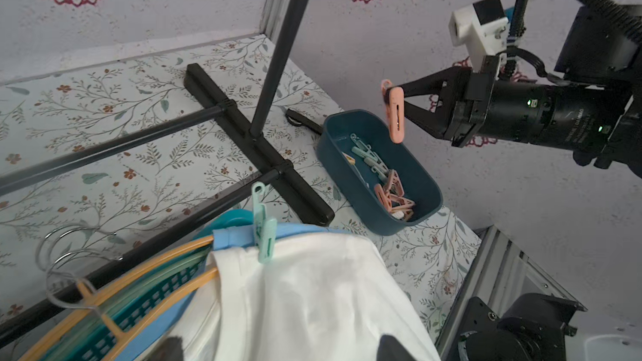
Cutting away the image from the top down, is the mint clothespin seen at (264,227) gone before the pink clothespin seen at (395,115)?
No.
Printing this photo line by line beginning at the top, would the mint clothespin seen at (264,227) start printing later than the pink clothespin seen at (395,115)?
Yes.
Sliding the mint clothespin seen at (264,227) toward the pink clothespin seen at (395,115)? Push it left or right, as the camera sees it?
Right.
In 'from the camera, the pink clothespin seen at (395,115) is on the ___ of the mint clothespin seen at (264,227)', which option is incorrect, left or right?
Left.
